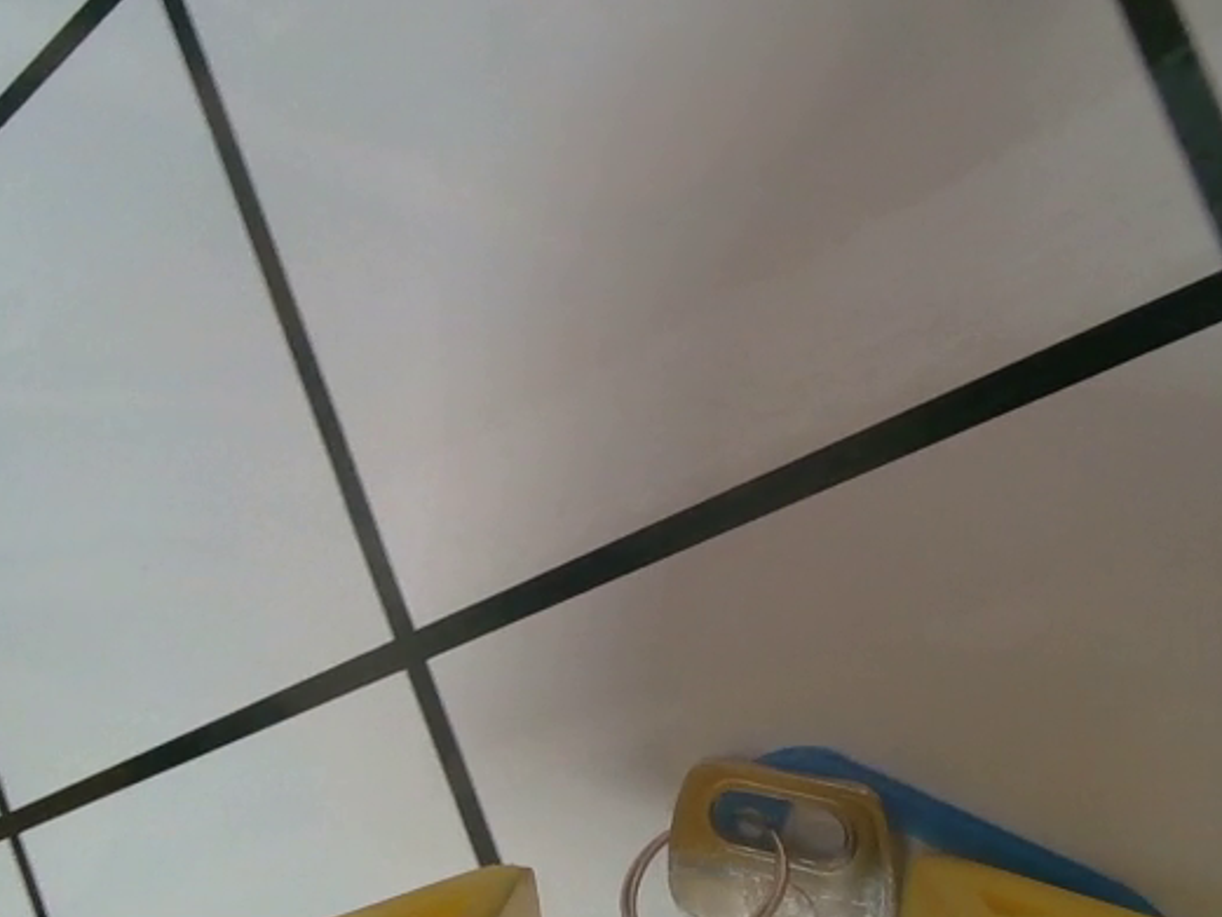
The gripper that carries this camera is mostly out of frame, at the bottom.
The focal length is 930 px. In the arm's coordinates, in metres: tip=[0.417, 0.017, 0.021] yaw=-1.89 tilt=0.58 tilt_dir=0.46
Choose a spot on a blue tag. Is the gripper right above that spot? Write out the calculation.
Blue tag: pixel (951, 831)
Where the gripper would land: (745, 885)
Gap right in the picture ≈ 0.021 m
Gap up in the picture ≈ 0.007 m
Picture right, in the arm's axes = (cos(yaw), sin(yaw)) = (cos(-1.89), sin(-1.89)) = (-0.314, -0.949)
Picture up, in the arm's axes = (-sin(yaw), cos(yaw)) = (0.949, -0.314)
Move = gap right · picture right + gap up · picture up = 0.021 · (-0.314, -0.949) + 0.007 · (0.949, -0.314) = (0.000, -0.022) m
Target = tip + move = (0.417, 0.017) + (0.000, -0.022) = (0.417, -0.005) m
Length of the move = √(0.000² + (-0.022)²) = 0.022 m
Lined up (within 0.02 m)? 0.022 ≥ 0.02, so no
